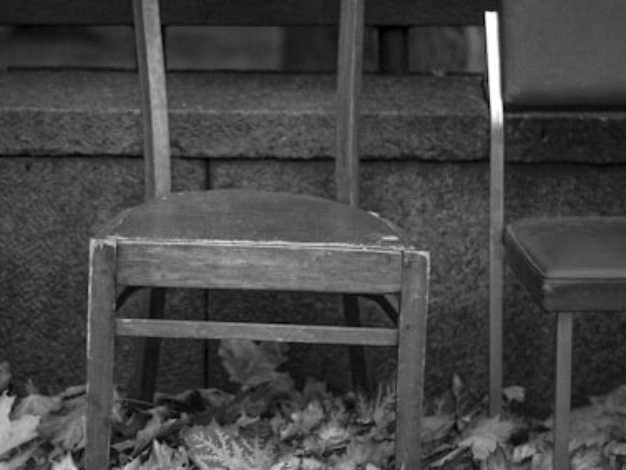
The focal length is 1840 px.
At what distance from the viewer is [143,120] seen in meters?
4.15

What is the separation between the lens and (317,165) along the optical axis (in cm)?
455

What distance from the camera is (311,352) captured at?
15.5ft

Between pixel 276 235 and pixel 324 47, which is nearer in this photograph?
pixel 276 235

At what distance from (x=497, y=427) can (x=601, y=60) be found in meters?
0.84

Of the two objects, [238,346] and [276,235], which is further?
[238,346]

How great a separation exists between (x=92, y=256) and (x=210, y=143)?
0.97 metres

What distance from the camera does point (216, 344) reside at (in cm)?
470

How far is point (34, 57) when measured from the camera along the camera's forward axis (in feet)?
37.7

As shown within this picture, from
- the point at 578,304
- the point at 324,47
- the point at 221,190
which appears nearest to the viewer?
the point at 578,304

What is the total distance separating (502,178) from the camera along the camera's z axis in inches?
165

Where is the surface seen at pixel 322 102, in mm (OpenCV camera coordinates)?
(24, -332, 4616)

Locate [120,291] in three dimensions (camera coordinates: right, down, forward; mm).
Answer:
(-420, 123, 3997)

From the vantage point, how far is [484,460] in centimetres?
400

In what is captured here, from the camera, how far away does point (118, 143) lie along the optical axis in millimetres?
4538

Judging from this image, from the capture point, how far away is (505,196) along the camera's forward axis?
462 centimetres

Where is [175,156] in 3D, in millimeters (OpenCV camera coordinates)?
(-340, -192, 4530)

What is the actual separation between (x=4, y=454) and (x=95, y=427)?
0.37 m

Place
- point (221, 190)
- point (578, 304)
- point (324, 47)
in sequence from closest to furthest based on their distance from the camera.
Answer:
point (578, 304) < point (221, 190) < point (324, 47)

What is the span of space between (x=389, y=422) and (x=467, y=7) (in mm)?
1161

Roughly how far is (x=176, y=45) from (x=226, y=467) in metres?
8.81

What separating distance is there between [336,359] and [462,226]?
1.55 ft
